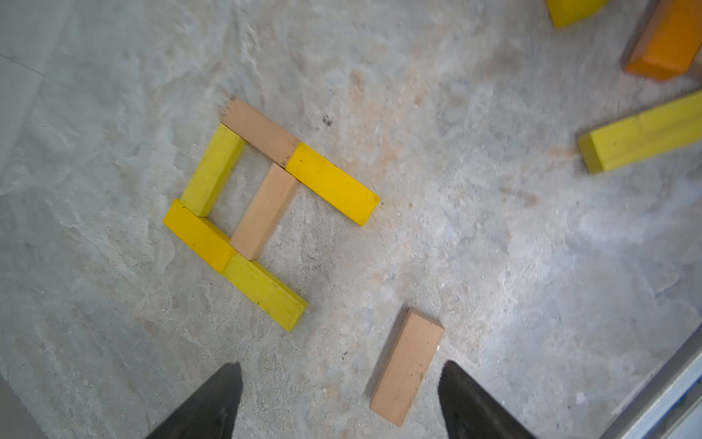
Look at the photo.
Q1. Please tell me how long the yellow block near 310,168 is. Use centimetres.
A1. Approximately 8.7 centimetres.

